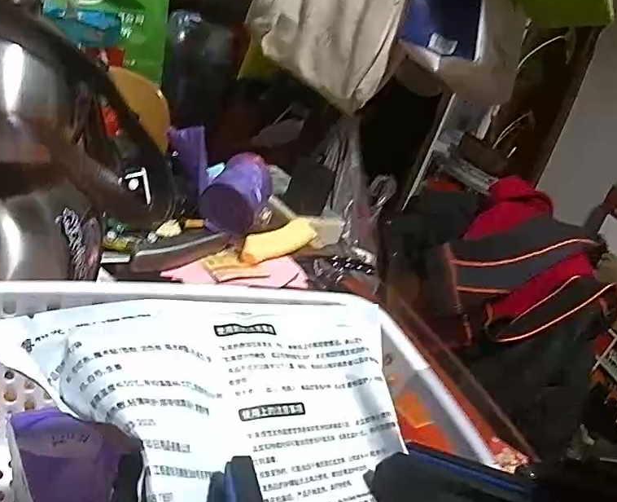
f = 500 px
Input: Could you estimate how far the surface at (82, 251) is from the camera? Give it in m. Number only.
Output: 0.289
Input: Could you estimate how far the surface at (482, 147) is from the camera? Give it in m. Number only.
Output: 2.033
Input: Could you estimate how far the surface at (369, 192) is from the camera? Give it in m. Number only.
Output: 0.871
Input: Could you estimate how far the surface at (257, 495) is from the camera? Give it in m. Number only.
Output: 0.098
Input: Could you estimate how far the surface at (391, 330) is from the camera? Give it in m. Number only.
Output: 0.300
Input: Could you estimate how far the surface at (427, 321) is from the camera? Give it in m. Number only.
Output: 0.824
